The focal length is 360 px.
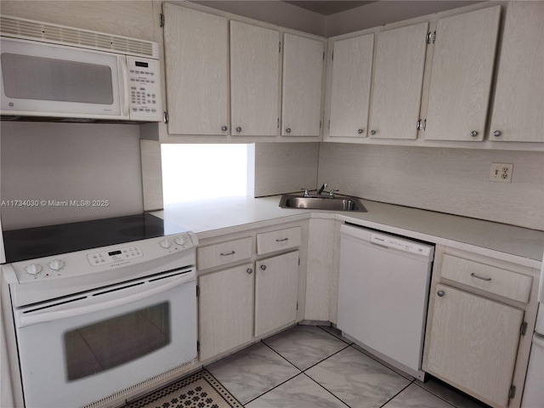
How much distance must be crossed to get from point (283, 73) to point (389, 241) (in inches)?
50.8

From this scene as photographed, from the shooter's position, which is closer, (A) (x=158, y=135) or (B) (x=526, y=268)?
(B) (x=526, y=268)

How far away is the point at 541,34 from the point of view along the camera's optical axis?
1665mm

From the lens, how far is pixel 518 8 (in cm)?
171

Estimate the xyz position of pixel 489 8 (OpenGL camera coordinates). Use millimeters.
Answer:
(1088, 977, -1806)

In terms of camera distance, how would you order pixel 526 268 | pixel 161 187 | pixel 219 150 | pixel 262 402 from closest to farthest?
pixel 526 268, pixel 262 402, pixel 161 187, pixel 219 150

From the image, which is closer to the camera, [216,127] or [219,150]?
[216,127]

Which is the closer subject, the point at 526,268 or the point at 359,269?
the point at 526,268

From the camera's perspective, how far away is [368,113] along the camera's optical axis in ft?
7.94

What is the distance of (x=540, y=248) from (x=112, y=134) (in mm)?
2288

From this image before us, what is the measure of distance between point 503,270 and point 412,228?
0.49m

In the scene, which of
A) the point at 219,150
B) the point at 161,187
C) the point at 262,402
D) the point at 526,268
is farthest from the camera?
the point at 219,150

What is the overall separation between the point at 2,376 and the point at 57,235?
2.08 ft

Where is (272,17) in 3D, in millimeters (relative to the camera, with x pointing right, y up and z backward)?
(3, 1387, -2680)

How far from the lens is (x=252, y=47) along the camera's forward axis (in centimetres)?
222

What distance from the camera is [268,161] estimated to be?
9.32 feet

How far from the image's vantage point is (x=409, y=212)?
7.91ft

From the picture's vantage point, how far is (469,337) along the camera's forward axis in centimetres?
179

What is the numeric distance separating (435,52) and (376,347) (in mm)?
1769

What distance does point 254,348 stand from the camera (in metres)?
2.37

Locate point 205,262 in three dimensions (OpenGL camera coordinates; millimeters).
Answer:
(-355, -310, -1917)

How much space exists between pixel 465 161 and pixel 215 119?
1589 millimetres

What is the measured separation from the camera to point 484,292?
5.71 ft
